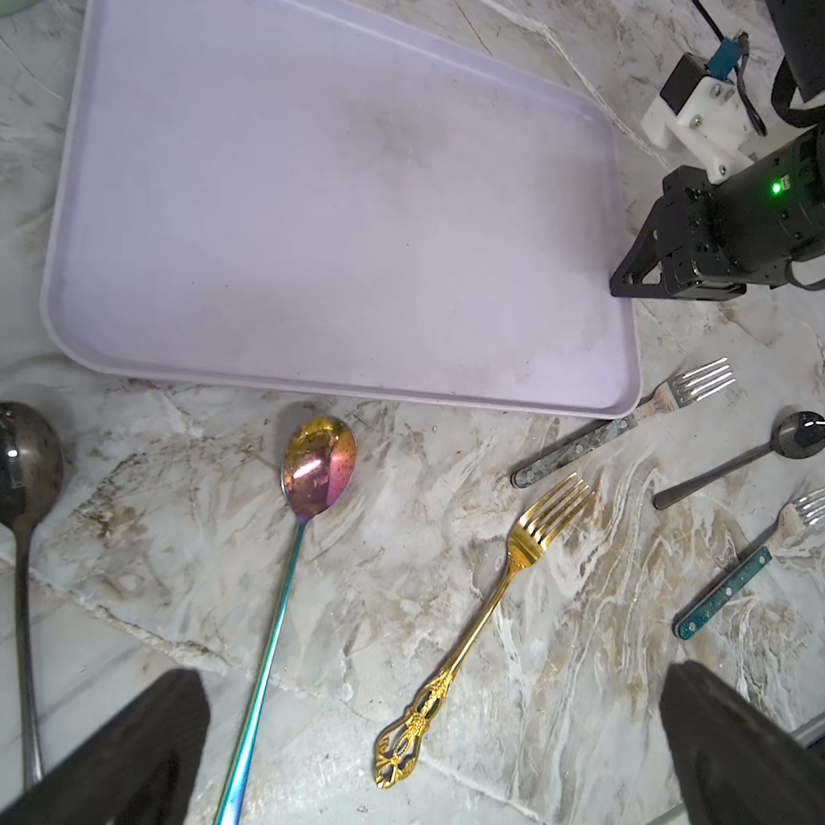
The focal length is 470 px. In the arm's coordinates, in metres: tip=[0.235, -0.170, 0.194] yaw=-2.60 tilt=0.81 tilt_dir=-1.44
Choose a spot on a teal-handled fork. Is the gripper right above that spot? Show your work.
Teal-handled fork: at (768, 553)
Where the gripper would land: (310, 600)
Offset right in the image ≈ 0.365 m
Offset up in the image ≈ 0.022 m
Image right, in the arm's axes = (cos(yaw), sin(yaw)) = (cos(-2.60), sin(-2.60)) = (-0.857, -0.516)
Image up, in the arm's axes = (-sin(yaw), cos(yaw)) = (0.516, -0.857)
Move = offset right × image right + offset up × image up = 0.365 × (-0.857, -0.516) + 0.022 × (0.516, -0.857) = (-0.301, -0.207) m
Goal = tip + move = (0.235, -0.170) + (-0.301, -0.207) = (-0.066, -0.377) m
Length of the move = √((-0.301)² + (-0.207)²) = 0.365 m
Lined up (within 0.02 m)? 0.365 ≥ 0.02, so no
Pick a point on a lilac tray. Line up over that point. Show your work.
Lilac tray: at (340, 205)
Where the gripper would land: (310, 600)
Offset right in the image ≈ 0.003 m
Offset up in the image ≈ 0.229 m
Image right, in the arm's axes = (cos(yaw), sin(yaw)) = (cos(-2.60), sin(-2.60)) = (-0.857, -0.516)
Image up, in the arm's axes = (-sin(yaw), cos(yaw)) = (0.516, -0.857)
Move = offset right × image right + offset up × image up = 0.003 × (-0.857, -0.516) + 0.229 × (0.516, -0.857) = (0.116, -0.198) m
Goal = tip + move = (0.235, -0.170) + (0.116, -0.198) = (0.351, -0.368) m
Length of the move = √(0.116² + (-0.198)²) = 0.229 m
Lined up before moving (within 0.02 m)? 0.229 ≥ 0.02, so no
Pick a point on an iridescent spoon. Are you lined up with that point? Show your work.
Iridescent spoon: at (320, 458)
Where the gripper would land: (310, 600)
Offset right in the image ≈ -0.003 m
Offset up in the image ≈ 0.069 m
Image right, in the arm's axes = (cos(yaw), sin(yaw)) = (cos(-2.60), sin(-2.60)) = (-0.857, -0.516)
Image up, in the arm's axes = (-sin(yaw), cos(yaw)) = (0.516, -0.857)
Move = offset right × image right + offset up × image up = -0.003 × (-0.857, -0.516) + 0.069 × (0.516, -0.857) = (0.038, -0.058) m
Goal = tip + move = (0.235, -0.170) + (0.038, -0.058) = (0.273, -0.228) m
Length of the move = √(0.038² + (-0.058)²) = 0.069 m
Lined up (within 0.02 m)? 0.069 ≥ 0.02, so no
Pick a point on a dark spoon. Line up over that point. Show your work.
Dark spoon: at (9, 451)
Where the gripper would land: (310, 600)
Offset right in the image ≈ -0.136 m
Offset up in the image ≈ 0.065 m
Image right, in the arm's axes = (cos(yaw), sin(yaw)) = (cos(-2.60), sin(-2.60)) = (-0.857, -0.516)
Image up, in the arm's axes = (-sin(yaw), cos(yaw)) = (0.516, -0.857)
Move = offset right × image right + offset up × image up = -0.136 × (-0.857, -0.516) + 0.065 × (0.516, -0.857) = (0.150, 0.014) m
Goal = tip + move = (0.235, -0.170) + (0.150, 0.014) = (0.385, -0.156) m
Length of the move = √(0.150² + 0.014²) = 0.151 m
Lined up before moving (within 0.02 m)? 0.151 ≥ 0.02, so no
